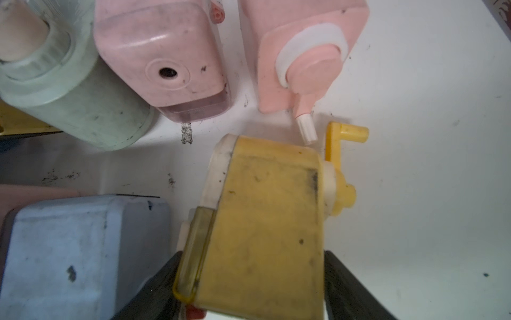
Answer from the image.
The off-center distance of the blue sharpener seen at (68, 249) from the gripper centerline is 8.6 centimeters to the left.
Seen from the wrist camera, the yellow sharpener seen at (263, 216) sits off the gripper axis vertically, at 3.3 centimeters up.
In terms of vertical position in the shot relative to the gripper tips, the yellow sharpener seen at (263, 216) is further up.
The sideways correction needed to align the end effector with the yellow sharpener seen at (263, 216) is 0.3 centimeters to the right.
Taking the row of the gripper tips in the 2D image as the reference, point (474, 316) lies below it.
